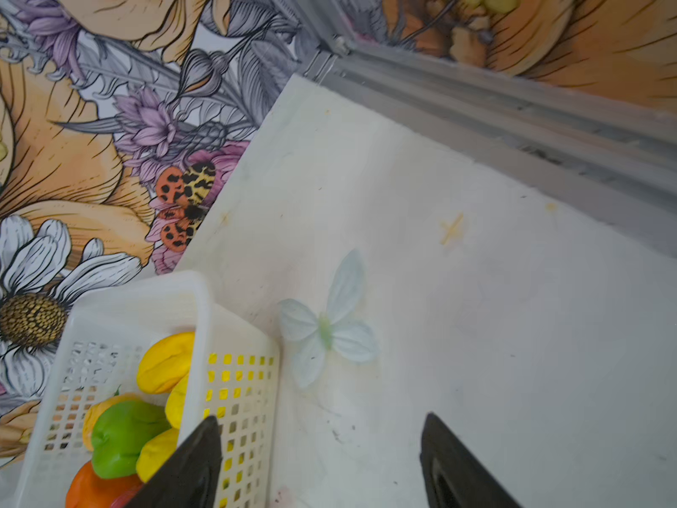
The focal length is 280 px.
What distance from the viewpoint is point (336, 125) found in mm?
311

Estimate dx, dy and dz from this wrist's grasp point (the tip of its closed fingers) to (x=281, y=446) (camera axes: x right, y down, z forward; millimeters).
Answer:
(-40, 94, 135)

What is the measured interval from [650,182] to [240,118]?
0.426 metres

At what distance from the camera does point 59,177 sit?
33.0 centimetres

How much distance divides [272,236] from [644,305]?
0.284m

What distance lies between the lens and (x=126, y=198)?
15.10 inches

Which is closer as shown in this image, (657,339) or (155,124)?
(657,339)

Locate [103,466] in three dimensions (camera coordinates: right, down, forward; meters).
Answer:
(-0.231, 0.194, 0.253)

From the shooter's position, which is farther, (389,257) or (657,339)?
(389,257)

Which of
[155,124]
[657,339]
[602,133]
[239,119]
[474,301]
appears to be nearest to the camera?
[657,339]

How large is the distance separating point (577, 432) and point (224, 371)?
19.5cm

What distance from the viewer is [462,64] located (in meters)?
0.298

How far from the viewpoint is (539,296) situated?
0.165 m

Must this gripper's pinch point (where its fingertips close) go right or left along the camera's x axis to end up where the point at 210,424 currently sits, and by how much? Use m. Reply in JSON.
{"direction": "left", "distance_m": 0.032}

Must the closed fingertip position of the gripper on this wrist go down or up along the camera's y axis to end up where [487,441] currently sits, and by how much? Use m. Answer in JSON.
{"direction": "down", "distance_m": 0.040}

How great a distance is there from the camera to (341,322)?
0.231m

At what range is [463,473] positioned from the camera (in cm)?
6.7

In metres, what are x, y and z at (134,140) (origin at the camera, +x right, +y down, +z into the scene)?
(-0.263, -0.135, 0.355)

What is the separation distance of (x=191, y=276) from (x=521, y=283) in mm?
208

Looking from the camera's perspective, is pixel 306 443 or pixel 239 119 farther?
pixel 239 119

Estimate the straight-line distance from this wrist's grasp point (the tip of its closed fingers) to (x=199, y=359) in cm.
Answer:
10.2

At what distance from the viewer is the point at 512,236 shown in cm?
18.2

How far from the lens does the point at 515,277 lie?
0.174 meters

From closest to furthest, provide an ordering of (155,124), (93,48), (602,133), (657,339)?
(657,339)
(602,133)
(93,48)
(155,124)

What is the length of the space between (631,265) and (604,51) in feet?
0.429

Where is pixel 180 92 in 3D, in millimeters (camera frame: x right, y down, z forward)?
(-202, -190, 358)

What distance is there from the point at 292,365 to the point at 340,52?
0.374 meters
